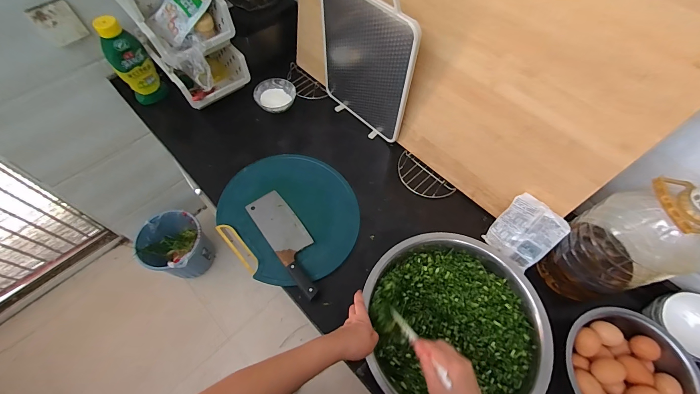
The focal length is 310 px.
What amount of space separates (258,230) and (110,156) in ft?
2.498

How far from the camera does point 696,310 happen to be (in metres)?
0.641

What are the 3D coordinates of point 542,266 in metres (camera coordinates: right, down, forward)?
(0.440, 0.158, 0.714)

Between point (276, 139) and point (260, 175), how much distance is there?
34.2cm

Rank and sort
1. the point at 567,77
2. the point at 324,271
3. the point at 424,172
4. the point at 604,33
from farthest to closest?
the point at 424,172 → the point at 324,271 → the point at 567,77 → the point at 604,33

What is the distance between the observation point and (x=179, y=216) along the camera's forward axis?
1.392 m

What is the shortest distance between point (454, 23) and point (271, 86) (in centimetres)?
56.9

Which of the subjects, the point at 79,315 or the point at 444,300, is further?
the point at 79,315

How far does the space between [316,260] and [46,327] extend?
142.0 cm

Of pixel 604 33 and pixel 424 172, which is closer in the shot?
pixel 604 33

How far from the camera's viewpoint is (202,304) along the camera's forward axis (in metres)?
1.438

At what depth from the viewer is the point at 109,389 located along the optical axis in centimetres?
126.3

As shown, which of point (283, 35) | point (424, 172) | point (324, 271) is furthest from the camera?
point (283, 35)

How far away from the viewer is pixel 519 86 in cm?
60.2

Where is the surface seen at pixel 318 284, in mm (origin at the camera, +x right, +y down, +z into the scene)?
(-72, 198, 703)

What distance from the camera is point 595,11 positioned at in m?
0.466

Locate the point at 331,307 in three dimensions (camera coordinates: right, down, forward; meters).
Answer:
(-0.040, 0.237, 0.668)

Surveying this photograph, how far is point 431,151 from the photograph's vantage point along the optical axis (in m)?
0.833

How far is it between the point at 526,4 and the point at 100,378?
1.878m

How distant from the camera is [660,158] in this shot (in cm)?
54.0

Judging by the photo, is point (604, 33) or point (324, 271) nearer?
point (604, 33)

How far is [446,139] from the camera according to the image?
2.542 ft

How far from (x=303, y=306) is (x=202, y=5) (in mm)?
765
